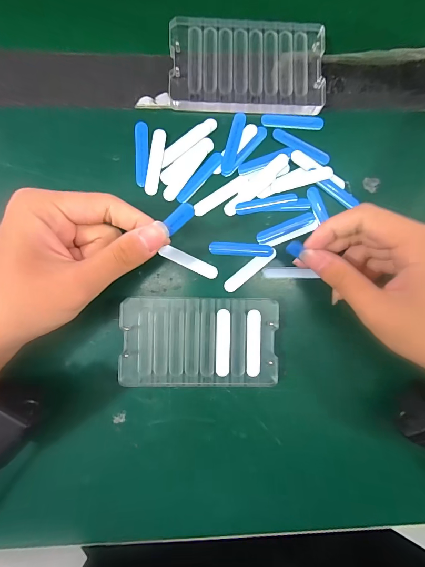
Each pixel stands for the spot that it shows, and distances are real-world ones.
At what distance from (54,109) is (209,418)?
0.903ft

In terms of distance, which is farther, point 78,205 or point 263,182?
point 263,182

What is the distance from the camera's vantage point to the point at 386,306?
0.191 metres

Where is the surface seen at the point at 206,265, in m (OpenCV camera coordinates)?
(-0.004, -0.015, 0.243)

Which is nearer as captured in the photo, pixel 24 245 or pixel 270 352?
pixel 24 245

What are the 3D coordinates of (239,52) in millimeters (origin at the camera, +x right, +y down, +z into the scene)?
(21, -182, 237)

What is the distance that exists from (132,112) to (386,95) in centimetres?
21.2

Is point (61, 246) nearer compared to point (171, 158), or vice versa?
point (61, 246)

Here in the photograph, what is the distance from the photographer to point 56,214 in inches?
6.88

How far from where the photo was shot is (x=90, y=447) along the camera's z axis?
9.49 inches

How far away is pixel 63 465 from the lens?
0.240 metres

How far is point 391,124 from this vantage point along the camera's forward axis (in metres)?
0.254

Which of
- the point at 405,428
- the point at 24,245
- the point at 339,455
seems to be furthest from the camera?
the point at 339,455

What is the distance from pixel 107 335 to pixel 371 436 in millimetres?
226

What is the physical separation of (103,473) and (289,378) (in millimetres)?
169

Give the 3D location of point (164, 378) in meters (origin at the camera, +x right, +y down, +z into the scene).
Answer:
(-0.036, 0.073, 0.230)

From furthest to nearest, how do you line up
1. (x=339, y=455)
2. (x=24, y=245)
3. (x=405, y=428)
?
1. (x=339, y=455)
2. (x=405, y=428)
3. (x=24, y=245)

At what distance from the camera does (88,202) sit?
183 millimetres

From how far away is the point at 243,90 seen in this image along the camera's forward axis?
0.772ft

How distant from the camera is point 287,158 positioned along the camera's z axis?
245 millimetres

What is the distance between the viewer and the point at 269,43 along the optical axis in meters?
0.239

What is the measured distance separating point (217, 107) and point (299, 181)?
95 millimetres

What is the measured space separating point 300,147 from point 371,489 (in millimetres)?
285
